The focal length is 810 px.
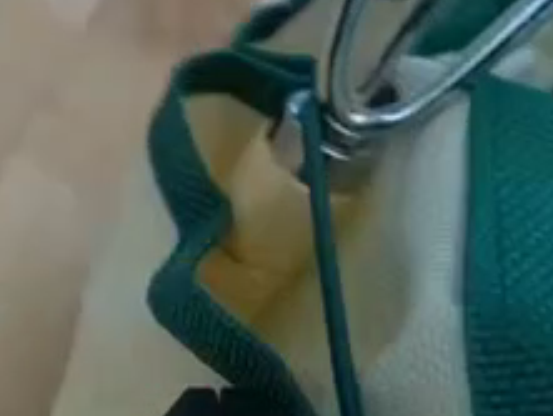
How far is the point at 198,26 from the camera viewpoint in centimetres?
26.6

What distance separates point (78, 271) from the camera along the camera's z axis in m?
0.200

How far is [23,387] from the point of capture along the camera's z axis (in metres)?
0.177

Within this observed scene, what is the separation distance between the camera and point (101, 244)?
0.204m

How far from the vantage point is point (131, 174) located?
218 millimetres
